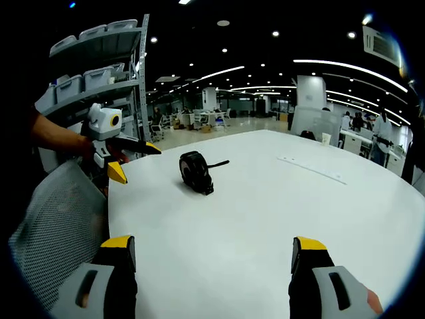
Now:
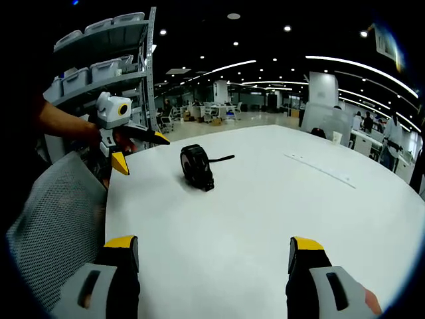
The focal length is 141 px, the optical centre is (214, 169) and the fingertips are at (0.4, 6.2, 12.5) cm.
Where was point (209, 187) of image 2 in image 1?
[209, 190]
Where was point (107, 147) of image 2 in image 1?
[102, 157]
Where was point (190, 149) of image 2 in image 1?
[189, 155]
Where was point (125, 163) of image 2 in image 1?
[122, 172]
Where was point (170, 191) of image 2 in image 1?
[170, 197]
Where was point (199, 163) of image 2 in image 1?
[199, 168]
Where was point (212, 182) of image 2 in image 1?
[212, 186]
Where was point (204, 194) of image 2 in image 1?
[204, 198]
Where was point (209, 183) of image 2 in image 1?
[209, 187]
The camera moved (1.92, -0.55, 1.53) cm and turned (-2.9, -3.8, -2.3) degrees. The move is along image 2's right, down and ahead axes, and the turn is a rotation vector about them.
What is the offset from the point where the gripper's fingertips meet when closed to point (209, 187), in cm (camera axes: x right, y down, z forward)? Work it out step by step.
Match in image 1: (209, 190)
Lens distortion: small
Without the rotation = (209, 190) rotated by (2.9, 3.8, 2.3) degrees = (218, 183)
Shift in x = 218 − 209 = 9 px, too small to triangulate
Depth by eye ≈ 30.4 cm
Right of the camera = (x − centre x) × depth ÷ focal length = (209 − 214) × 30.4 ÷ 141 = -1.1 cm
Down from the camera = (y − centre y) × depth ÷ focal length = (187 − 169) × 30.4 ÷ 141 = 3.9 cm
From the fingertips = (right, down, depth) − fingertips = (-1.1, 3.9, 30.4) − (0.4, 6.2, 12.5) = (-1.5, -2.3, 17.9) cm
Between the fingers? no
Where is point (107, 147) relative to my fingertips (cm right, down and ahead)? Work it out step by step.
Match in image 1: (102, 157)
Lens distortion: too large to triangulate
Depth by eye ≈ 21.0 cm
Right of the camera ≈ -20.5 cm
Down from the camera ≈ -4.3 cm
From the fingertips = (right, down, depth) − fingertips = (-20.5, -4.3, 21.0) − (0.4, 6.2, 12.5) = (-20.9, -10.5, 8.5) cm
Between the fingers? no
